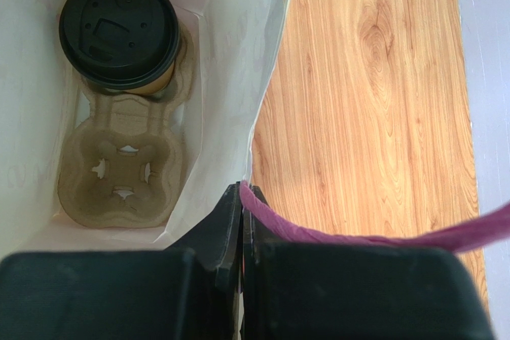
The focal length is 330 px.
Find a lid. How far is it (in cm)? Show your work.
Location: (118, 22)
Edges: (59, 32), (179, 32)
Size in the image = 179 - 59 = 120 px
Physical size ≈ 8.8 cm
Distance = focal length × physical size / size in the image = 330 × 8.8 / 120 = 24.2 cm
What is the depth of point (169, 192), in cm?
32.4
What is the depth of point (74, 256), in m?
0.03
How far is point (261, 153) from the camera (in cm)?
39.0
